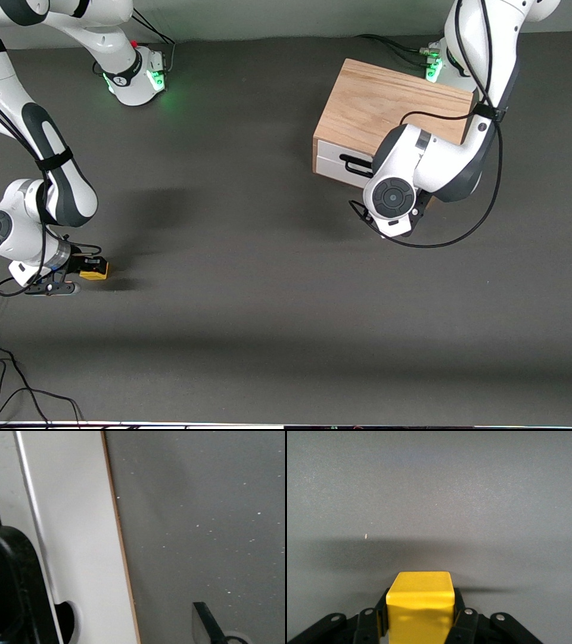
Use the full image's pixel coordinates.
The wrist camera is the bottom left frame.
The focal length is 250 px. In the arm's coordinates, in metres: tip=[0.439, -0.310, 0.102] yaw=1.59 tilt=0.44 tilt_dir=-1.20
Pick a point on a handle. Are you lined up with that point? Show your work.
Handle: pixel (2, 586)
Going straight down, the gripper lands at: (170, 558)
Error right in the image ~ -0.045 m
Error up in the image ~ 0.036 m (as if seen from straight overhead; perspective puts the point's pixel below the landing spot)
Image right, in the arm's axes = (cos(yaw), sin(yaw)) = (cos(1.59), sin(1.59)) = (-0.019, 1.000)
Image up, in the arm's axes = (-sin(yaw), cos(yaw)) = (-1.000, -0.019)
Move = error right * image right + error up * image up = -0.045 * (-0.019, 1.000) + 0.036 * (-1.000, -0.019) = (-0.035, -0.046) m
New position = tip + move = (0.439, -0.310) + (-0.035, -0.046) = (0.404, -0.356) m
Distance to move = sqrt((-0.035)**2 + (-0.046)**2) = 0.058 m
Lined up (within 0.02 m)? 0.058 >= 0.02, so no
